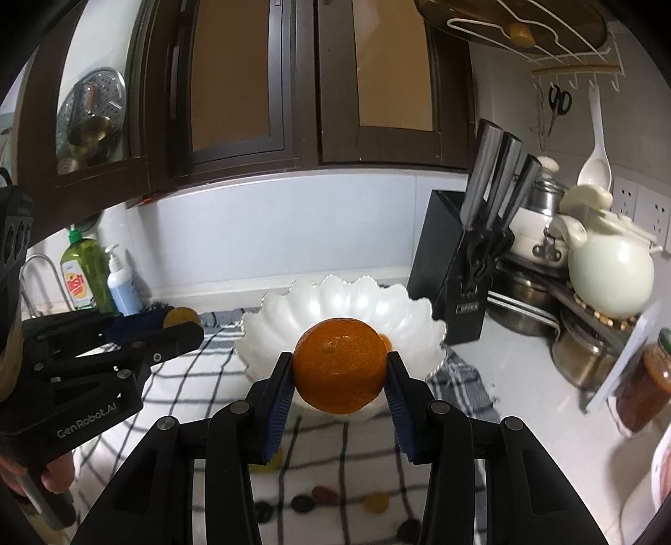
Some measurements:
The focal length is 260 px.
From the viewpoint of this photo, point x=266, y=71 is 419 mm away.
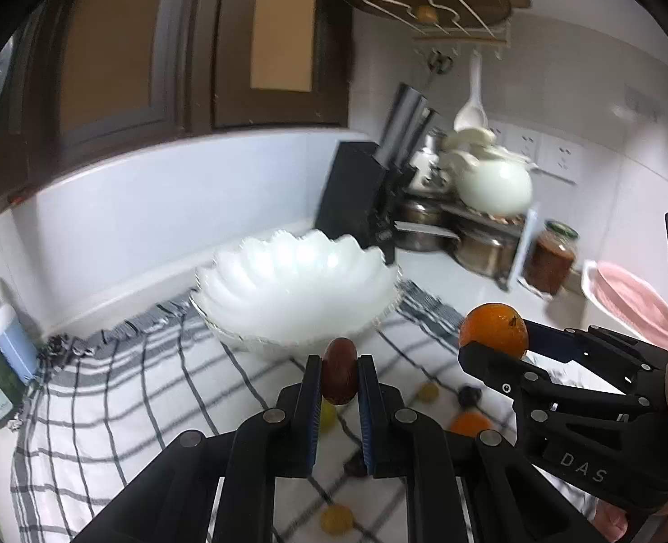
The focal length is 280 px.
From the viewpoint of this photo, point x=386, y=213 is 471 mm away.
